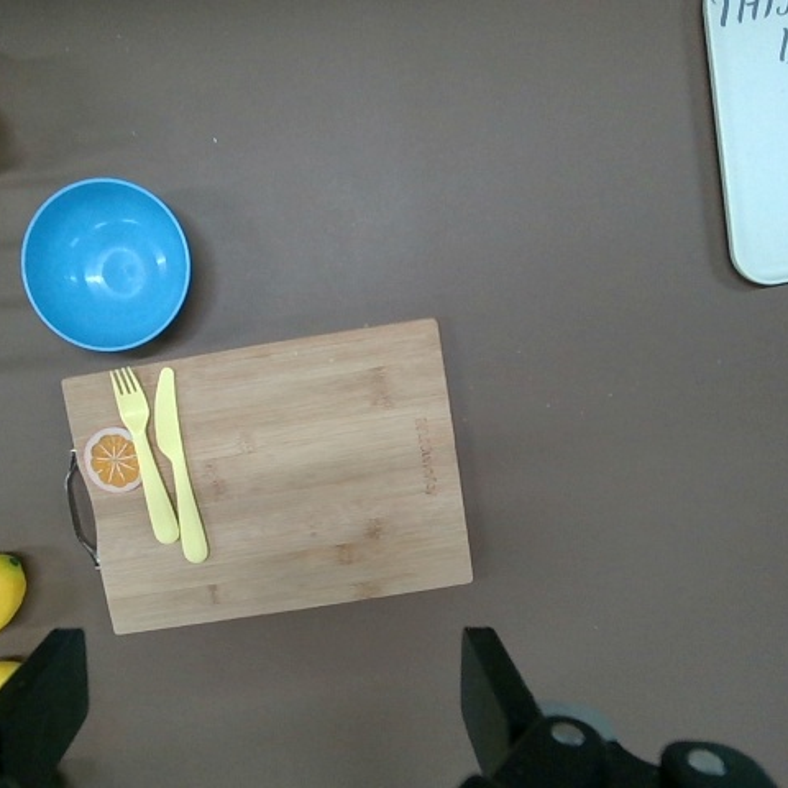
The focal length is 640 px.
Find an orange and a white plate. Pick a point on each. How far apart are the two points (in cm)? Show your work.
Orange: at (110, 463), depth ≈ 55.1 cm
White plate: at (772, 48), depth ≈ 52.3 cm
Offset in the image plane ≈ 65.4 cm
Depth offset = 55.1 − 52.3 = 2.8 cm
Total distance = √(offset in the image plane² + depth offset²) = √(65.4² + 2.8²) = 65.5 cm
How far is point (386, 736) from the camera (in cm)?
59.0
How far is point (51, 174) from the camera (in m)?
0.543
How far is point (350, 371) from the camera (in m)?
0.542
